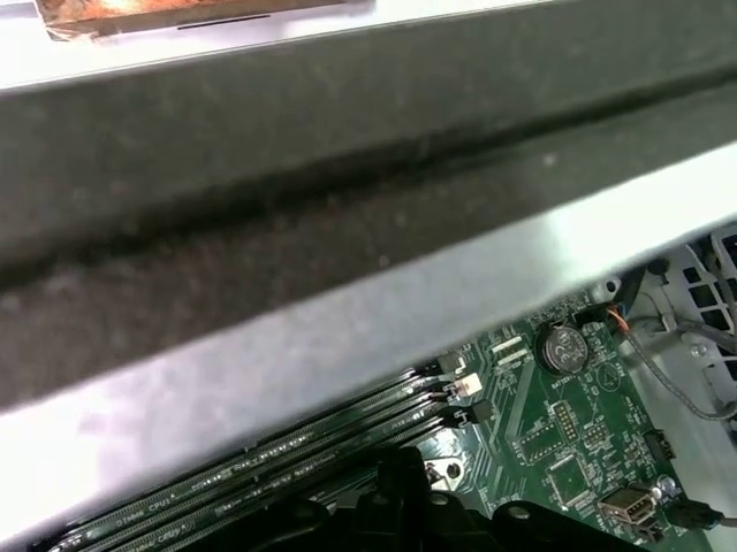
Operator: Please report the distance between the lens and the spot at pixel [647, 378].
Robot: I'd say 8.8 inches.
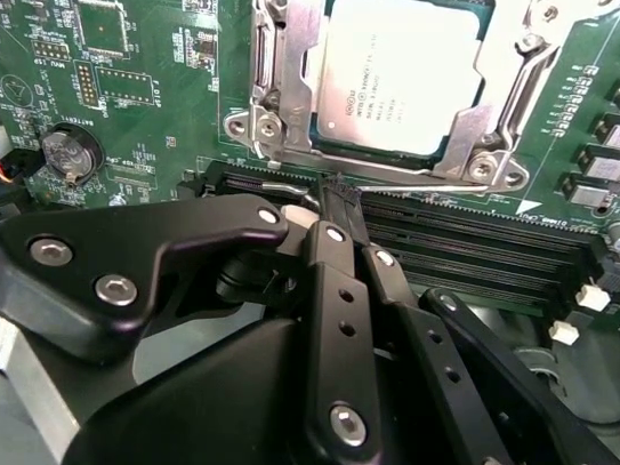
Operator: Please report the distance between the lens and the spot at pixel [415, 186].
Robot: I'd say 6.1 inches.
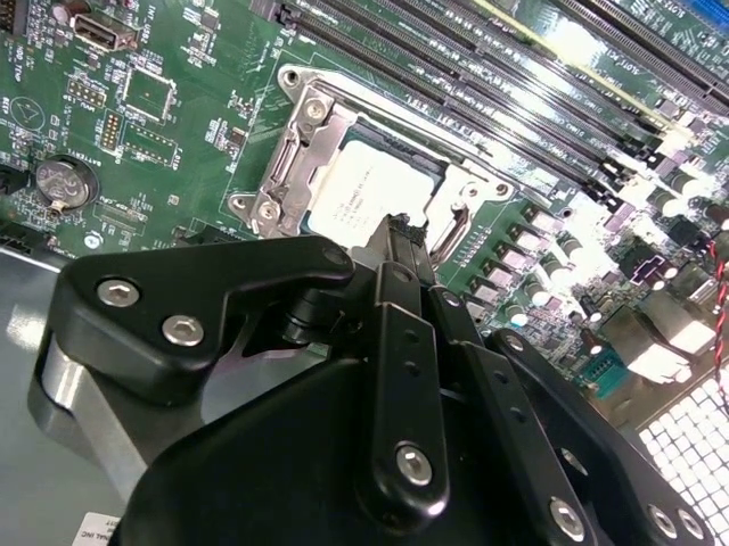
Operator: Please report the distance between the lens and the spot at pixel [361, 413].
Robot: I'd say 3.1 inches.
